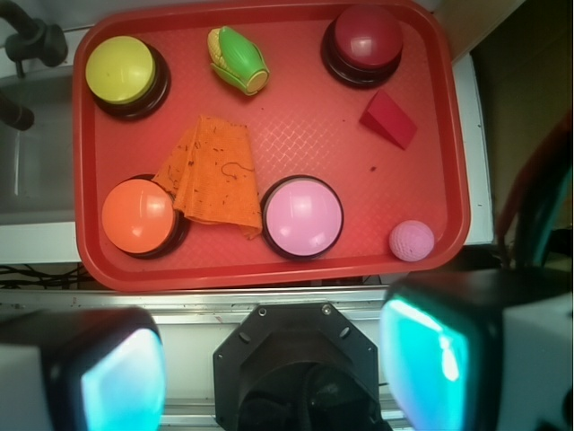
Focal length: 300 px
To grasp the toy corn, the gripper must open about 4.2 centimetres.
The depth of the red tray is 28.9 centimetres.
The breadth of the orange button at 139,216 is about 6.8 centimetres.
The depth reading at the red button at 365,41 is 27.7 centimetres.
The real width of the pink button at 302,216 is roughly 7.3 centimetres.
